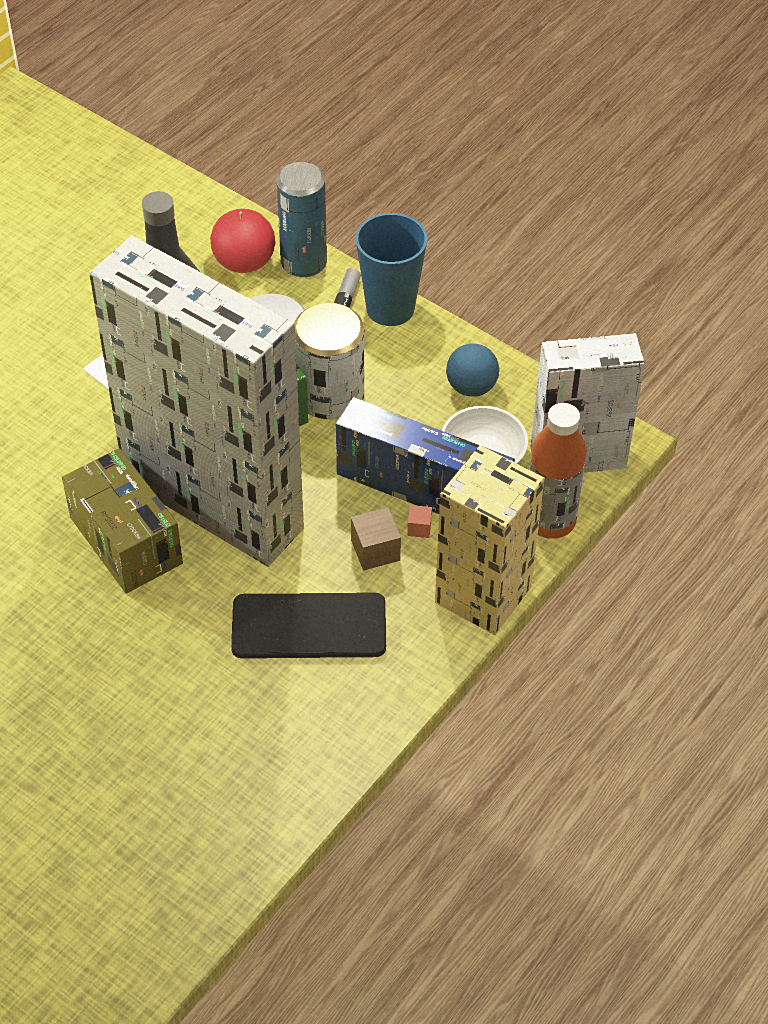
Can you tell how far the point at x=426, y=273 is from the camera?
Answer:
About 3.38 m.
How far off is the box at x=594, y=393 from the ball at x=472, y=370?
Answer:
About 0.17 m.
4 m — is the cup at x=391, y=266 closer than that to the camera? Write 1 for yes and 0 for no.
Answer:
1
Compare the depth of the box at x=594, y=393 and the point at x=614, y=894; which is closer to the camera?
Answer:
The box at x=594, y=393.
